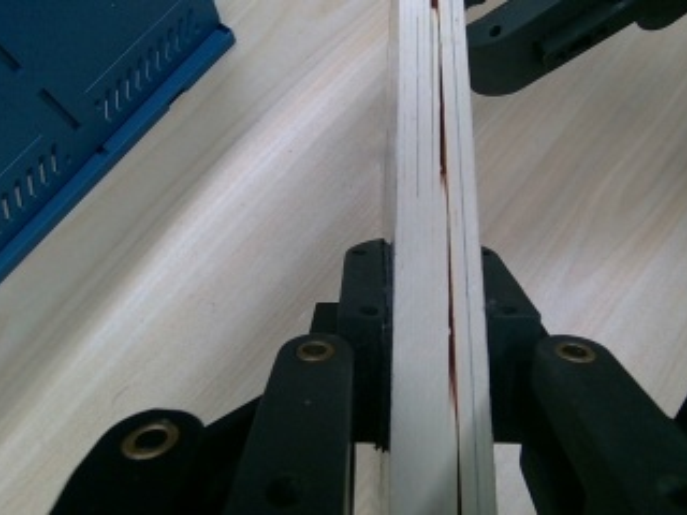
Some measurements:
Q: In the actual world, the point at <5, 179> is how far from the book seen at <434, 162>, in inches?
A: 6.9
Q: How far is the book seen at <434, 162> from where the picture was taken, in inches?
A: 3.3
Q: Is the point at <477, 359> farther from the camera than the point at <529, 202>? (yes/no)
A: no
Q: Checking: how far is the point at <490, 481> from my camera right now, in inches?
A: 2.5
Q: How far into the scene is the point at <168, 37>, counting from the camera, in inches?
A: 8.2
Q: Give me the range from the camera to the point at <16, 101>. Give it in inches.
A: 6.7
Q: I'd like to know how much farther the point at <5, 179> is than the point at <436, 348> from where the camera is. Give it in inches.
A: 4.4
